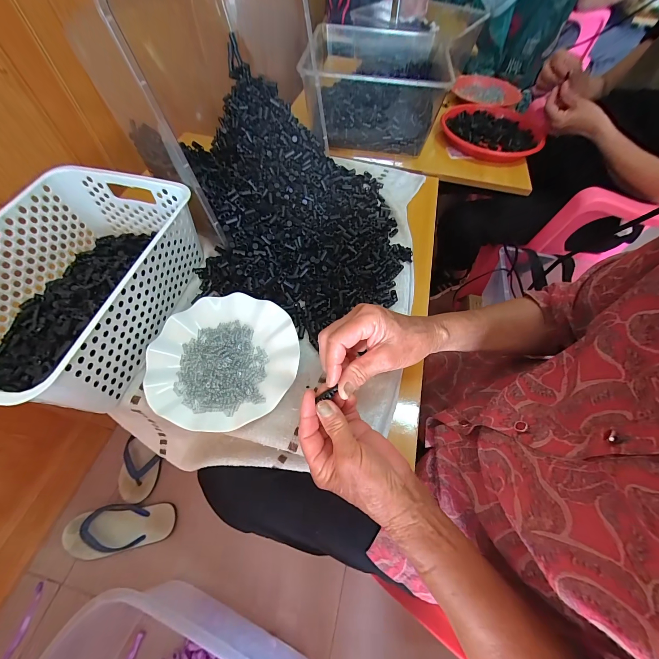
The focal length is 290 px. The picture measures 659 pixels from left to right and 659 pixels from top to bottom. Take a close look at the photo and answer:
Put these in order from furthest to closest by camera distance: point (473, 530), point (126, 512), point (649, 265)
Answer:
point (126, 512) > point (473, 530) > point (649, 265)

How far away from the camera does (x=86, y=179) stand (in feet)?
1.322

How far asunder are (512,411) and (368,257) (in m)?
0.295

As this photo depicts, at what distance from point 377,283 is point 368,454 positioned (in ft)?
0.870

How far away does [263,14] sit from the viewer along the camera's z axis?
1.878 feet

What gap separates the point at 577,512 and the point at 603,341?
139 millimetres

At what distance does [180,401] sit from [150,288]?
143mm

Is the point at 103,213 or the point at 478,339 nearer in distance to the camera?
the point at 478,339

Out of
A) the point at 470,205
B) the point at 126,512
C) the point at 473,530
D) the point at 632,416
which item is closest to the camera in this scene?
the point at 632,416

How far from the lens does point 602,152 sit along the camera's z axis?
65.1 cm

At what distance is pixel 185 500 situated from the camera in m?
0.722

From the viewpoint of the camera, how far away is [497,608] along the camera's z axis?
23.0 centimetres

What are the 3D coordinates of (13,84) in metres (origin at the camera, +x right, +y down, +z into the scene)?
(-0.464, -0.360, 0.424)

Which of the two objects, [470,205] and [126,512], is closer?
[126,512]

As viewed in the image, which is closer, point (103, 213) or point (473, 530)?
point (473, 530)

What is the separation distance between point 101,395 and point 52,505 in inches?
24.56

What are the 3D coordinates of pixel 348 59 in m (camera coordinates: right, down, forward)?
(0.059, -0.839, 0.896)

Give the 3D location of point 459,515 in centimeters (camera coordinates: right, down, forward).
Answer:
(14.6, 20.9, 32.5)

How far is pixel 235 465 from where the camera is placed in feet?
1.269

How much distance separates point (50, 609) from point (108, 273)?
78.2 centimetres

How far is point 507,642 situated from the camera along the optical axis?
8.56 inches

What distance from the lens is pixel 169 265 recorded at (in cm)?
38.3

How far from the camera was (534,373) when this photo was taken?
309 mm
